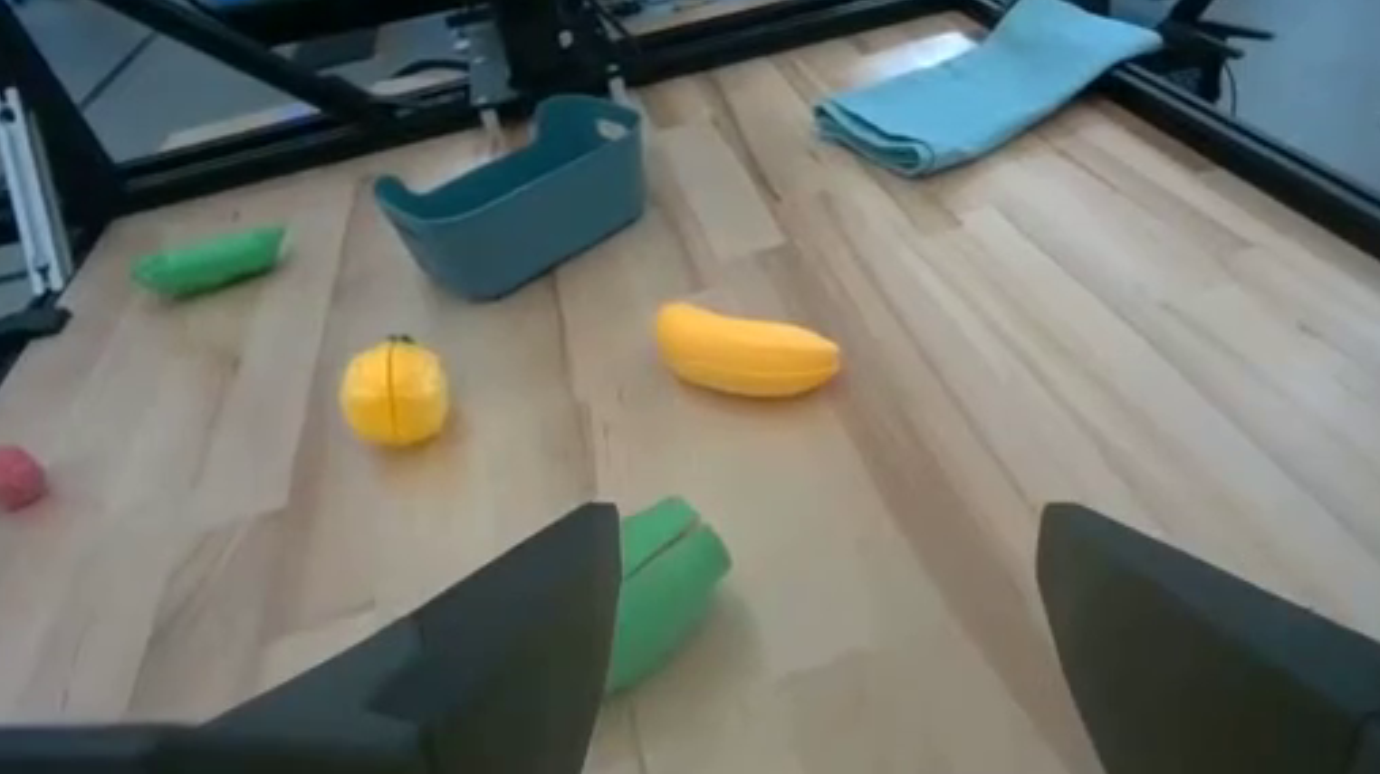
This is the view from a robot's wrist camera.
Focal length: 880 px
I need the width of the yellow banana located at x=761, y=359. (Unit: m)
0.032 m.

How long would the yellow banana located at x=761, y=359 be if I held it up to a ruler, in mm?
86 mm.

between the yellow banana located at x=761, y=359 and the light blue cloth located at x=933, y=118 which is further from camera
The light blue cloth.

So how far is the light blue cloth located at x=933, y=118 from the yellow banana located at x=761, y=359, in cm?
27.4 cm.

